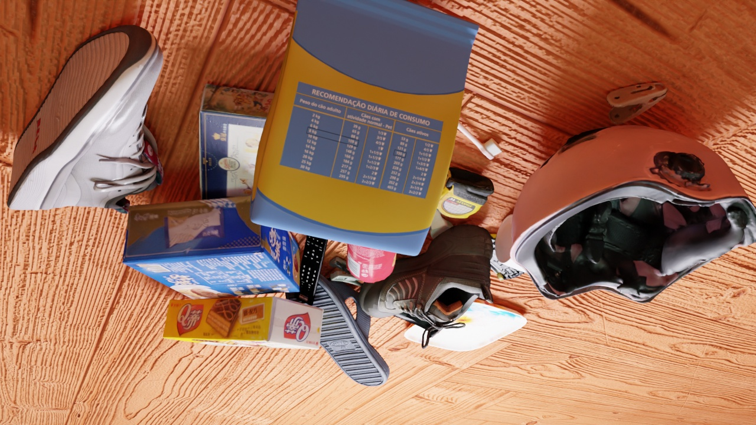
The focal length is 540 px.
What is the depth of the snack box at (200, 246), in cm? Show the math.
Edges: (122, 258), (298, 245)
Actual size parallel to the image plane ≈ 21.8 cm
Apparent size = √((298 − 122)² + (258 − 245)²) = 176 px
Distance = focal length × actual size / apparent size = 540 × 21.8 / 176 = 66.9 cm
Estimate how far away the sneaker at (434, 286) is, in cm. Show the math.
Edges: (366, 313), (491, 236)
Actual size parallel to the image plane ≈ 20.5 cm
Apparent size = √((491 − 366)² + (313 − 236)²) = 147 px
Distance = focal length × actual size / apparent size = 540 × 20.5 / 147 = 75.3 cm
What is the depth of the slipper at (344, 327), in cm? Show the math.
Edges: (322, 276), (363, 385)
Actual size parallel to the image plane ≈ 18.9 cm
Apparent size = √((363 − 322)² + (385 − 276)²) = 116 px
Distance = focal length × actual size / apparent size = 540 × 18.9 / 116 = 88.0 cm
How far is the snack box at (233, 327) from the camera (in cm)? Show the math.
Edges: (166, 318), (321, 325)
Actual size parallel to the image plane ≈ 23.4 cm
Apparent size = √((321 − 166)² + (325 − 318)²) = 155 px
Distance = focal length × actual size / apparent size = 540 × 23.4 / 155 = 81.5 cm
